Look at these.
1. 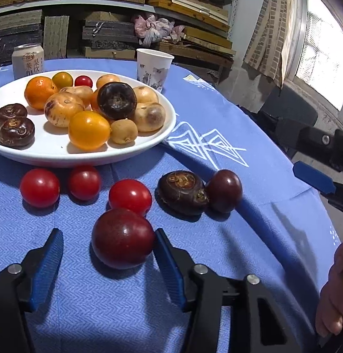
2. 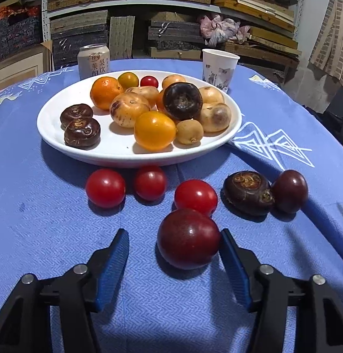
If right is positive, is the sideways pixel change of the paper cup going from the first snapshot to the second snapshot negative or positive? positive
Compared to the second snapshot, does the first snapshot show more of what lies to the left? no
